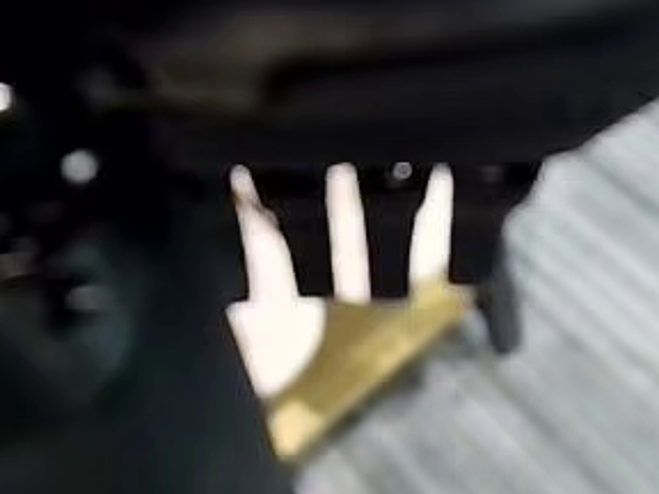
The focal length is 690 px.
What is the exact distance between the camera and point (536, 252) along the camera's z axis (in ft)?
2.17

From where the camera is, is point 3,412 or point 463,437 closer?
point 3,412

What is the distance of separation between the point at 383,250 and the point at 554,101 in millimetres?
74

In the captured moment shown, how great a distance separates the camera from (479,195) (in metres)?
0.12

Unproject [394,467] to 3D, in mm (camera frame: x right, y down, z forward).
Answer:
(60, 202, 612)

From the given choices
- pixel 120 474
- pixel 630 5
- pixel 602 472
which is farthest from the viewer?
pixel 602 472

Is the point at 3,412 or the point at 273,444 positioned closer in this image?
the point at 3,412

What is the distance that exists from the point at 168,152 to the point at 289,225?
44 millimetres

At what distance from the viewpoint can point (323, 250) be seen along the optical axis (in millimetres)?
123

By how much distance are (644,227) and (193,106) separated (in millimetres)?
648

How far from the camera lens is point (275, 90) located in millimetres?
60

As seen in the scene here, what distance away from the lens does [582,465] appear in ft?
1.82

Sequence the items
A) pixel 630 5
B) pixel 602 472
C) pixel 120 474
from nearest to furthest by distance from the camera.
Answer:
1. pixel 630 5
2. pixel 120 474
3. pixel 602 472

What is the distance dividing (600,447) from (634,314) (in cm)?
12.5

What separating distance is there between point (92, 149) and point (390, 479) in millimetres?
589

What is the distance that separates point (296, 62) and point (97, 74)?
0.02 m

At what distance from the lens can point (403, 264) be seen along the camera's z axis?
0.14 m

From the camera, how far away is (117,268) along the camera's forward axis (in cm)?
6.9

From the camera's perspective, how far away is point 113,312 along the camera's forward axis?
68 millimetres

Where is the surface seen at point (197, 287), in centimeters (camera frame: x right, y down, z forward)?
(-1.5, 0.5, 7.9)

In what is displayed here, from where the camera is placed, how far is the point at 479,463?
0.59 meters

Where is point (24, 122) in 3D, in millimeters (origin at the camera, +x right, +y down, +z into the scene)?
(-26, -11, 63)

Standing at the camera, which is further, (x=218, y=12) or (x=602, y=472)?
(x=602, y=472)
